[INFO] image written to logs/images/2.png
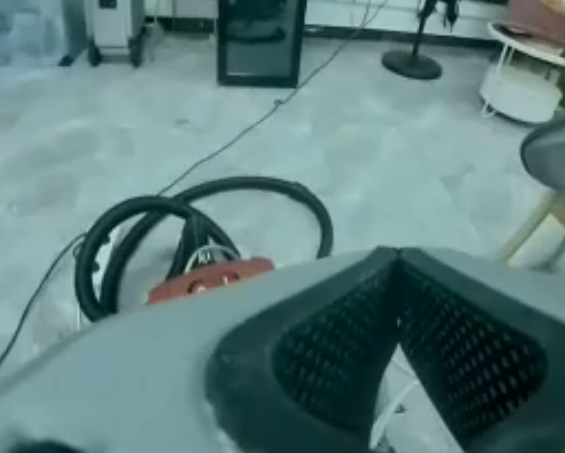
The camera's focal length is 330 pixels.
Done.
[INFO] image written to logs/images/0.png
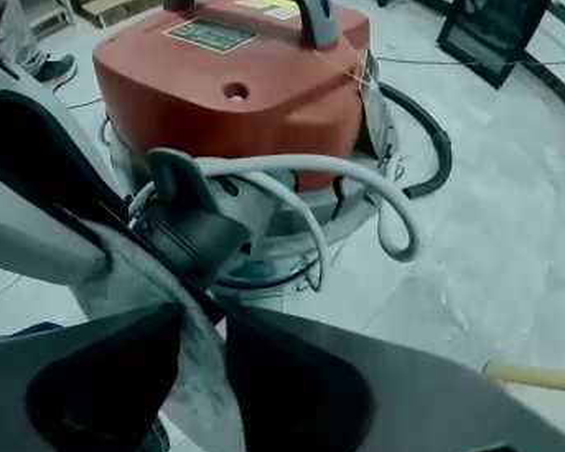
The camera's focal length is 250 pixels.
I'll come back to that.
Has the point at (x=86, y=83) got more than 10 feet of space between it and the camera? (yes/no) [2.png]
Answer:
no
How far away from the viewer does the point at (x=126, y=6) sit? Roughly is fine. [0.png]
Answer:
roughly 3 feet
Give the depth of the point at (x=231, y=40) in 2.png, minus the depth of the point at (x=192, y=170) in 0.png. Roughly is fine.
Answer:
4 feet
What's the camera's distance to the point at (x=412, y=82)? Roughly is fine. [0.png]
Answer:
roughly 3 feet
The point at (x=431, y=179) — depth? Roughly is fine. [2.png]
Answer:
roughly 4 feet
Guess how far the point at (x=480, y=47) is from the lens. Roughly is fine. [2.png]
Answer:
roughly 7 feet
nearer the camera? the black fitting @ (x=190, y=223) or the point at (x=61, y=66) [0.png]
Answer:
the black fitting @ (x=190, y=223)
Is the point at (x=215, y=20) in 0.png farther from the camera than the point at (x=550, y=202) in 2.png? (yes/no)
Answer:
no
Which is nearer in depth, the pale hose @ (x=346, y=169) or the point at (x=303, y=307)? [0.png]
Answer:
the pale hose @ (x=346, y=169)
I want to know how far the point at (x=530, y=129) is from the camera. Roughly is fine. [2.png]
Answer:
roughly 5 feet
